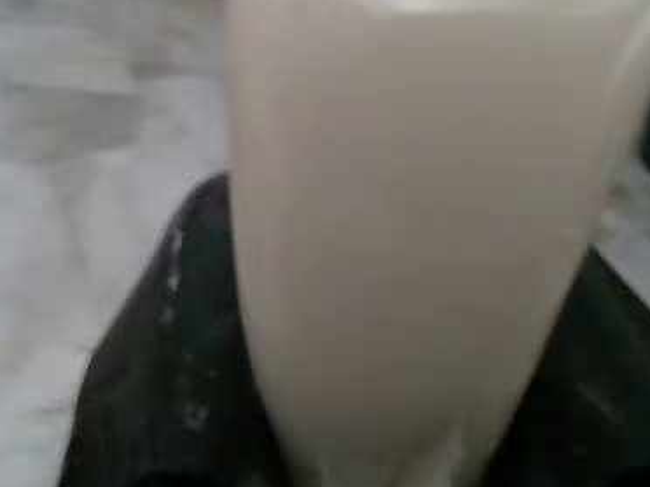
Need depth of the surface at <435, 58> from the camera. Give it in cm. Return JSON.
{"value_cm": 5.7}
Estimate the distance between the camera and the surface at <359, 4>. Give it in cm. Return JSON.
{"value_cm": 5.7}
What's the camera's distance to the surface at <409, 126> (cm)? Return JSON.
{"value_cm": 6.0}
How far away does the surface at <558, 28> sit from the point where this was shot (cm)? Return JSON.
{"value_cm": 5.6}
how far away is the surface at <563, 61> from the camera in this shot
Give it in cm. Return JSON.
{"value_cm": 5.7}
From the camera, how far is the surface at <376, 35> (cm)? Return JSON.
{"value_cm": 5.7}
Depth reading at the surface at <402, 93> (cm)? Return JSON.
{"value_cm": 5.9}
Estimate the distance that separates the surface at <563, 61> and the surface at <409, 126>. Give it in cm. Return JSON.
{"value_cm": 1.3}
